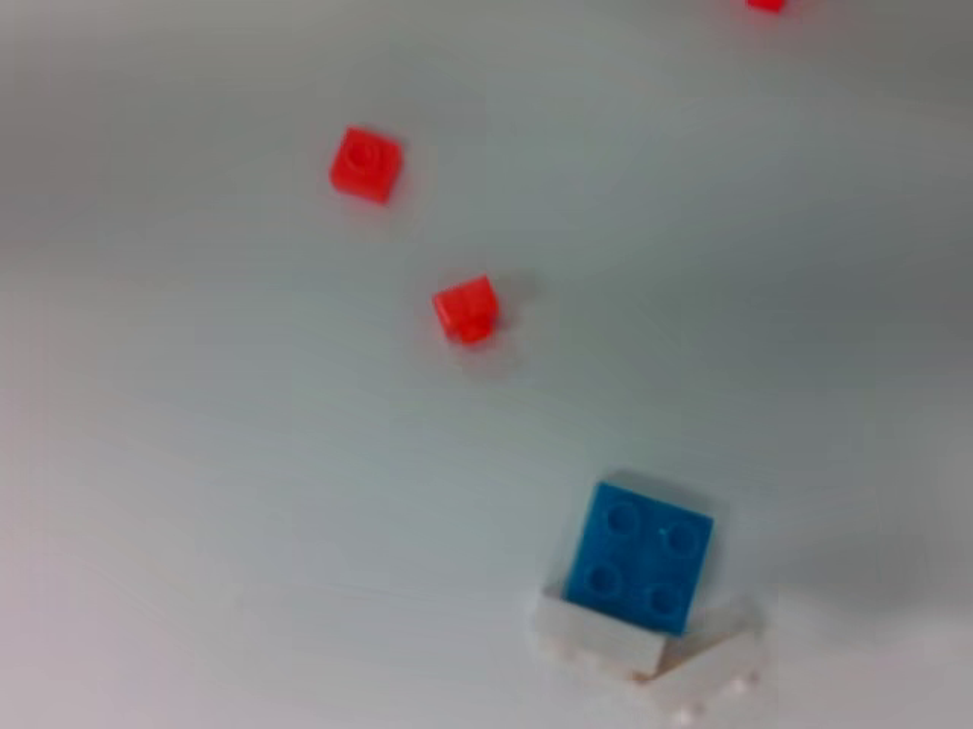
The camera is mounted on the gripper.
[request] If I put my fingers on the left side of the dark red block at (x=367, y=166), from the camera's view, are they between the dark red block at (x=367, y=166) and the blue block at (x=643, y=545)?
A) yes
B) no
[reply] B
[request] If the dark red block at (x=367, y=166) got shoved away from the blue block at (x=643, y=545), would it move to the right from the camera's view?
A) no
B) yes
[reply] A
